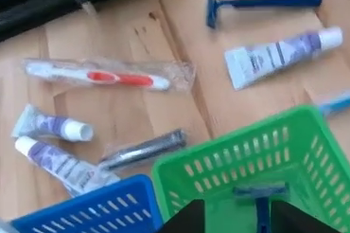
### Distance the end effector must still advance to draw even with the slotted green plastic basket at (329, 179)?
8.2 centimetres

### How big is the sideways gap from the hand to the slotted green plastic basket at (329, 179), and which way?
6.4 centimetres to the right

